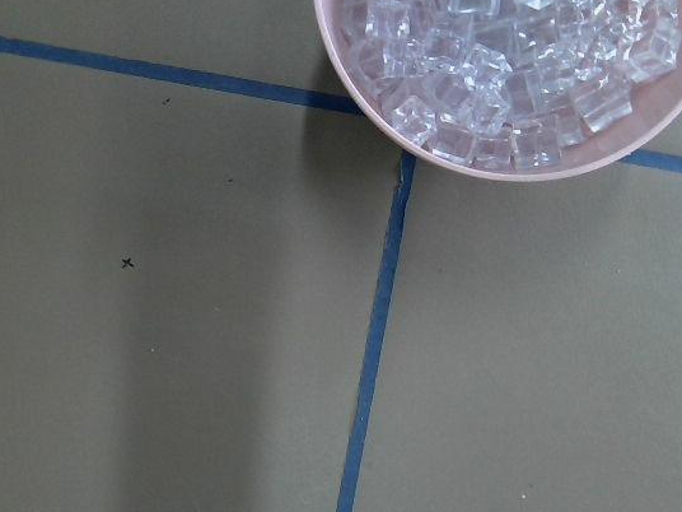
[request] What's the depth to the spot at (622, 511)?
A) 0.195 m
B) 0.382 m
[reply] B) 0.382 m
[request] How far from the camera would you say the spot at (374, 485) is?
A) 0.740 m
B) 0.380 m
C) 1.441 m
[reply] B) 0.380 m
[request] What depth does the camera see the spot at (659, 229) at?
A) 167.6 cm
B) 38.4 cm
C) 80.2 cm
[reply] B) 38.4 cm
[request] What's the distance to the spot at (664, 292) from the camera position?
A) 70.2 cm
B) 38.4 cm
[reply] B) 38.4 cm
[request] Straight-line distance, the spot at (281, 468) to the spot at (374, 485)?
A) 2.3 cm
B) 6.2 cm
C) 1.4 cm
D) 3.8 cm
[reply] B) 6.2 cm
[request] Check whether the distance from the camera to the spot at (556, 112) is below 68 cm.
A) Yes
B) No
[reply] A) Yes
